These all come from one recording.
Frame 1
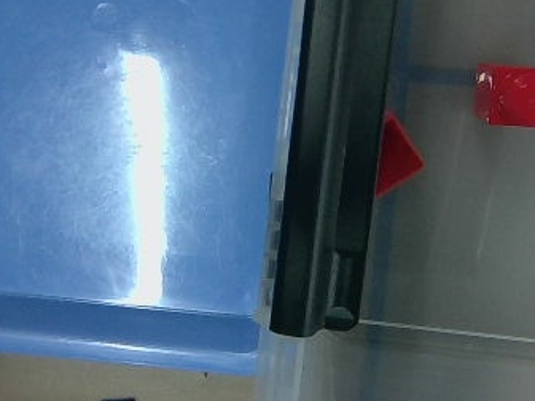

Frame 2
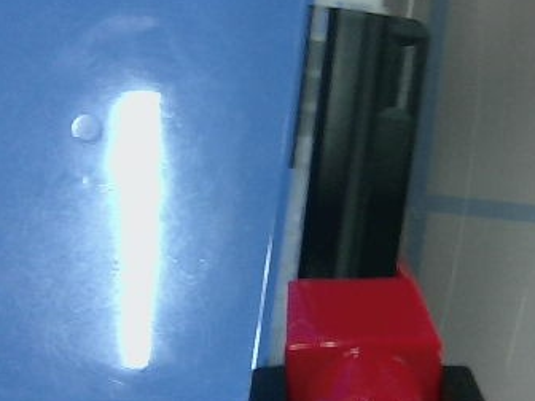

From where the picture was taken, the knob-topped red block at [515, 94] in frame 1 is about 36 cm away.
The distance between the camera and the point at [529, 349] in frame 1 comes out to 45 cm.
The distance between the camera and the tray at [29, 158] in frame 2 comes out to 41 cm.
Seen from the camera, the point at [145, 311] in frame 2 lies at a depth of 42 cm.
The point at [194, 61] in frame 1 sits 42 cm from the camera.
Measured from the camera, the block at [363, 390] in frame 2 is 14 cm away.
